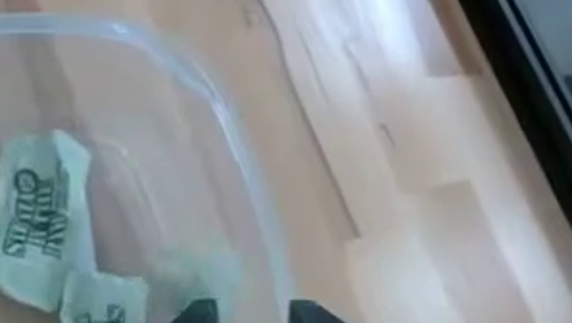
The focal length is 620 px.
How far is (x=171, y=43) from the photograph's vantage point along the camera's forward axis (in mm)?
251

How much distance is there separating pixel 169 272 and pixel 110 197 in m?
0.032

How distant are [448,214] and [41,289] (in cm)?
18.0

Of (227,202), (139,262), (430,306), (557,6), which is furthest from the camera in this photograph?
(557,6)

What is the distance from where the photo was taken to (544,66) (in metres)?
0.342

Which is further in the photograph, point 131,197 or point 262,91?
point 262,91

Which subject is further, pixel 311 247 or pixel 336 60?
pixel 336 60

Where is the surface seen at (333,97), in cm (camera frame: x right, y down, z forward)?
(1.9, -2.7, 28.2)

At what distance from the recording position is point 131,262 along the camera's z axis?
0.653 ft

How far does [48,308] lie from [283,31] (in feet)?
0.538

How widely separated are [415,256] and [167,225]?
107 millimetres

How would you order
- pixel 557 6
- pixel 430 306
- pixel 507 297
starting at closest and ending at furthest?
1. pixel 430 306
2. pixel 507 297
3. pixel 557 6

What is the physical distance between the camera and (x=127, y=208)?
0.683ft

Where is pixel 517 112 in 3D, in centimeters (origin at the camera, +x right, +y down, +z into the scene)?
(11.8, -2.4, 34.3)

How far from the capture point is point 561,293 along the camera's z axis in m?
0.297

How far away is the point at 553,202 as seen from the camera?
32.5 cm

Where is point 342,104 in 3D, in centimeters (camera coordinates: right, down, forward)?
(2.4, -2.4, 28.2)

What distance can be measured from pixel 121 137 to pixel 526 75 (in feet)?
0.717

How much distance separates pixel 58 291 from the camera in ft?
0.577

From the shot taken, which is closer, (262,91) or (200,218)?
(200,218)

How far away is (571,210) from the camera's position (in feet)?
1.063

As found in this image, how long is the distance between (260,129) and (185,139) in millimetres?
34

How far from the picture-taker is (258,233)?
0.755 feet
